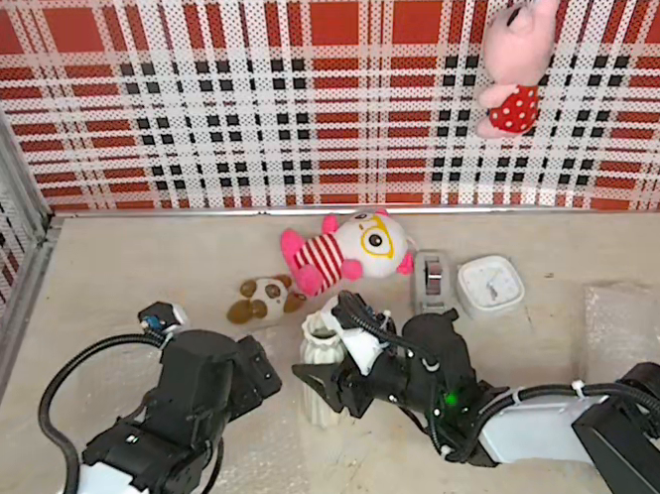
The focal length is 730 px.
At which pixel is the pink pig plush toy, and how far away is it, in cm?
(519, 42), 92.6 cm
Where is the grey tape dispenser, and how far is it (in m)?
(436, 269), 1.090 m
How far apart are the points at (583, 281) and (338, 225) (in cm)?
39.2
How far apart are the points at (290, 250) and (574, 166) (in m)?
0.508
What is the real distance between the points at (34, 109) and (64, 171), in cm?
12.4
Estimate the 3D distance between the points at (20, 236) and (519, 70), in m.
0.861
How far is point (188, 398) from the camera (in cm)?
62.4
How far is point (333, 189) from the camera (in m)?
1.275
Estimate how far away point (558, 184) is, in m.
1.265
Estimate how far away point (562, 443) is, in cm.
62.8
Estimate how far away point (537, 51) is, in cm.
94.5
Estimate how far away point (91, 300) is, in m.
1.130
